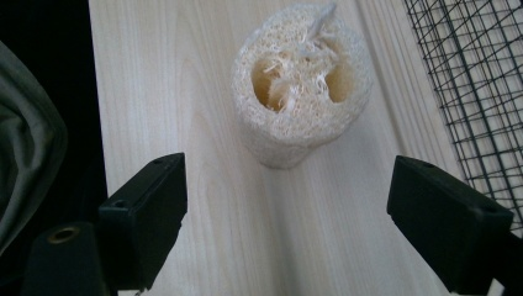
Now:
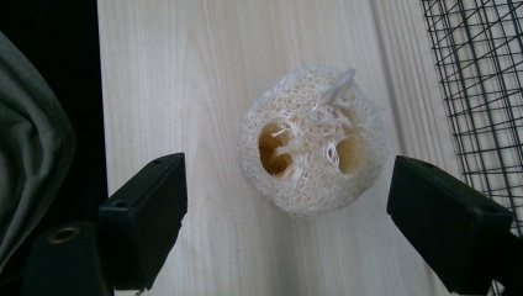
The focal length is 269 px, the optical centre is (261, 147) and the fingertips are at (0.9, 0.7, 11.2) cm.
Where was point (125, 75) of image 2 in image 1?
[117, 54]
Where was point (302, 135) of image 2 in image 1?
[292, 67]
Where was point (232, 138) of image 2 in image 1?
[225, 106]
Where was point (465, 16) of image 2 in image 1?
[446, 11]
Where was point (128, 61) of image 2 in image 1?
[120, 41]
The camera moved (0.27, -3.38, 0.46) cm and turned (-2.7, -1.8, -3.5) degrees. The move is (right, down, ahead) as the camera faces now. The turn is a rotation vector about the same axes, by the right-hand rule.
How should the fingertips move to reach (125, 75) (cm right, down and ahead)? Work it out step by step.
Match in image 1: (117, 54)
Lens distortion: small
With the camera's turn undone = (117, 54) rotated by (2.7, 1.8, 3.5) degrees = (131, 33)
Disparity in y = 33 - 75 = -42 px
Pixels from centre = 33 - 147 = -114 px
Depth = (focal length · move down - pixels from centre · move ahead) / disparity = (269 · (-3.38) - (-114) · 0.46) / (-42) = (-909.22 - (-52.44)) / (-42) = -856.78 / (-42) = 20.4 cm
Right of the camera = (x - centre x) · depth / focal length = (125 - 261) · 20.4 / 269 = -10.3 cm
Down from the camera = (y - centre y) · depth / focal length = (75 - 147) · 20.4 / 269 = -5.5 cm
Offset = (right, down, depth) - fingertips = (-10.3, -5.5, 20.4) - (0.9, 0.7, 11.2) = (-11.2, -6.2, 9.2) cm
Would the fingertips close on that exact spot? no
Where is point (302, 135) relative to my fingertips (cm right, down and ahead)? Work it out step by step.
Match in image 1: (292, 67)
Lens distortion: small
With the camera's turn undone = (292, 67) rotated by (2.7, 1.8, 3.5) degrees = (306, 55)
Disparity in y = 55 - 135 = -80 px
Pixels from centre = 55 - 147 = -92 px
Depth = (focal length · move down - pixels from centre · move ahead) / disparity = (269 · (-3.38) - (-92) · 0.46) / (-80) = (-909.22 - (-42.32)) / (-80) = -866.9 / (-80) = 10.8 cm
Right of the camera = (x - centre x) · depth / focal length = (302 - 261) · 10.8 / 269 = 1.6 cm
Down from the camera = (y - centre y) · depth / focal length = (135 - 147) · 10.8 / 269 = -0.5 cm
Offset = (right, down, depth) - fingertips = (1.6, -0.5, 10.8) - (0.9, 0.7, 11.2) = (0.7, -1.2, -0.4) cm
Would the fingertips close on that exact spot? maybe
